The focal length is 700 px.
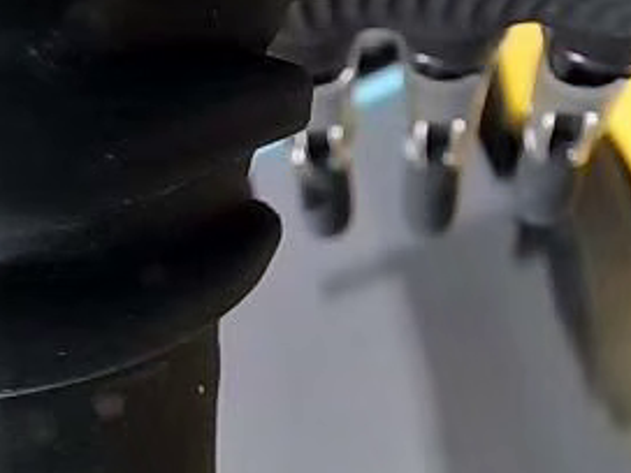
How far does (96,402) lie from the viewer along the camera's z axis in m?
0.07

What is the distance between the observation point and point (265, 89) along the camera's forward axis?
6.9 centimetres

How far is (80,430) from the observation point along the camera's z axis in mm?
66

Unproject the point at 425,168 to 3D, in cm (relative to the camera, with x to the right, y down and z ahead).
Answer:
(3.0, -1.8, 19.2)

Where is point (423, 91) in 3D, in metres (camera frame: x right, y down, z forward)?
(0.026, -0.034, 0.170)

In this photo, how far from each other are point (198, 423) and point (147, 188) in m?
0.03

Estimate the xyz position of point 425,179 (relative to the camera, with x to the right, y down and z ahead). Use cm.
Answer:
(3.0, -1.5, 19.5)

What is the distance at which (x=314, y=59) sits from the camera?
0.12 metres

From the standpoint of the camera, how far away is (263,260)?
0.08 m

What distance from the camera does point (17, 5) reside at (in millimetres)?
50

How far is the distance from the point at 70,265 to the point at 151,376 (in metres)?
0.01

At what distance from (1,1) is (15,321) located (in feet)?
0.08

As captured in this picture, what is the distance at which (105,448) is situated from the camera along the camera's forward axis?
68 mm

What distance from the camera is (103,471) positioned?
0.07 m

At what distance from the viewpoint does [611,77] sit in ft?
0.50
